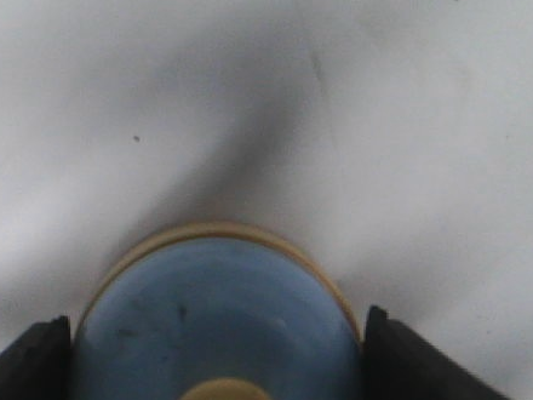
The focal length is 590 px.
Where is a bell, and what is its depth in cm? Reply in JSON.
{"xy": [216, 390], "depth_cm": 9.7}
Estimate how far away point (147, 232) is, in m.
0.136
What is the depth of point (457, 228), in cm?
14.2
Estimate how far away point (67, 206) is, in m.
0.134
